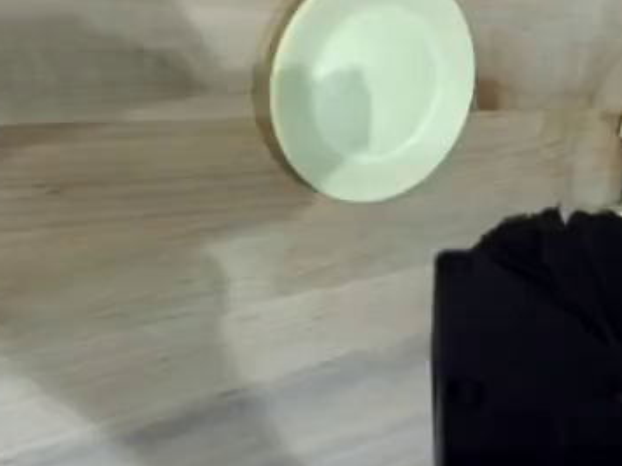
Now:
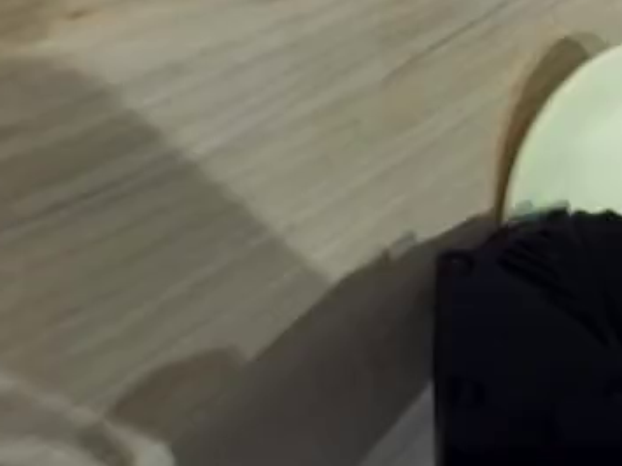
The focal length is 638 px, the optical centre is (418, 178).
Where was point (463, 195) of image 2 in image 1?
[272, 0]
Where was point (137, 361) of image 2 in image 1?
out of view
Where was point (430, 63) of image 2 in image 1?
out of view
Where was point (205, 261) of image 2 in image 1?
out of view
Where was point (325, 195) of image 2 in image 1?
out of view
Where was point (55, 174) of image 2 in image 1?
out of view
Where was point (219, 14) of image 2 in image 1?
out of view
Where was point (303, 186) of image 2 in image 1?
out of view
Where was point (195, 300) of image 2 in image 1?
out of view
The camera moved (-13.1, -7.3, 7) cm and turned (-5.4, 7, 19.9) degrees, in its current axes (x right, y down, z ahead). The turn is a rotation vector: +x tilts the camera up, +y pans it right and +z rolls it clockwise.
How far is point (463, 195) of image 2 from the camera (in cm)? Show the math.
Same point in image 1: (272, 0)
Lens distortion: small
With the camera's turn undone = (272, 0) rotated by (5.4, -7, -19.9) degrees = (116, 5)
Parallax in x = 116 - 463 = -347 px
Pixels from centre = 116 - 418 = -302 px
Depth = (focal length · move right - pixels from centre · move ahead) / parallax = (638 · (-13.1) - (-302) · 7) / (-347) = (-8357.8 - (-2114)) / (-347) = -6243.8 / (-347) = 18.0 cm
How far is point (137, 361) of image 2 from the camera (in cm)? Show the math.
Same point in image 1: out of view, so can't triangulate
Depth by eye ≈ 11.2 cm
